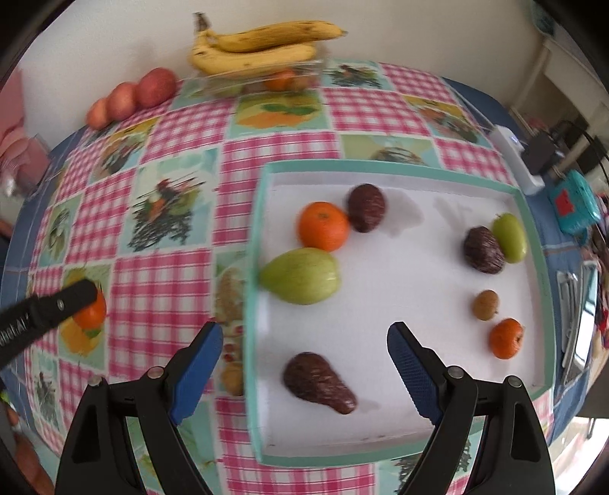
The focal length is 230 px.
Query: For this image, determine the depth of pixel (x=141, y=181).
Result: Approx. 21.3 cm.
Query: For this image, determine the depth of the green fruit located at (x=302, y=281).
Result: Approx. 14.0 cm.
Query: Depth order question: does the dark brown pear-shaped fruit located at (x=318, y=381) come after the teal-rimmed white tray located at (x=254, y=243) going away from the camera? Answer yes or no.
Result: No.
